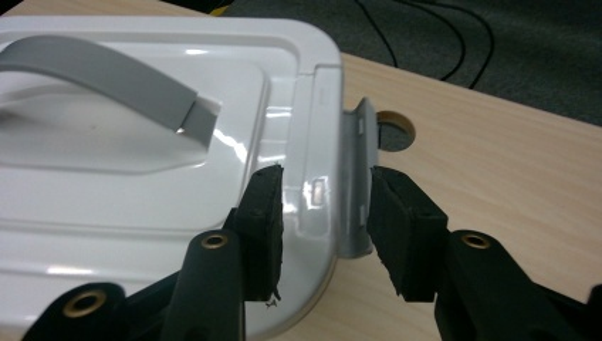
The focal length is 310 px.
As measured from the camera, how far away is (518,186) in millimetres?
265

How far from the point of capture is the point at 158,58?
24.9 cm

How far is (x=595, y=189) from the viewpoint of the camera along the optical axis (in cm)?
26.1

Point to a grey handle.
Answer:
[107,78]

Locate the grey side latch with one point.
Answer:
[355,176]

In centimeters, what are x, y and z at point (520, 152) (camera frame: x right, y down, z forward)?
(20.3, -1.6, 28.2)

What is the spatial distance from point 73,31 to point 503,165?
388 millimetres

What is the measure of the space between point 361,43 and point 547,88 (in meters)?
0.720

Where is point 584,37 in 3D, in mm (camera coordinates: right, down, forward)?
(1164, -543, 1261)

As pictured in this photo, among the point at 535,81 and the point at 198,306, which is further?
the point at 535,81

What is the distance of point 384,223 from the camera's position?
0.088 meters

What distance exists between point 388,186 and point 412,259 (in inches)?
0.86

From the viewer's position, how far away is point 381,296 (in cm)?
22.7

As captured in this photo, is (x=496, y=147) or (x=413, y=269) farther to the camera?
(x=496, y=147)

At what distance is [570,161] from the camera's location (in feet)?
0.904

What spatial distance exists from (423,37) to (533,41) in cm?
43.9

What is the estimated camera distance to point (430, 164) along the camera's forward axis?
0.281 meters

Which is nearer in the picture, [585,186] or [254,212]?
[254,212]

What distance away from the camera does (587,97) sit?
1114 mm
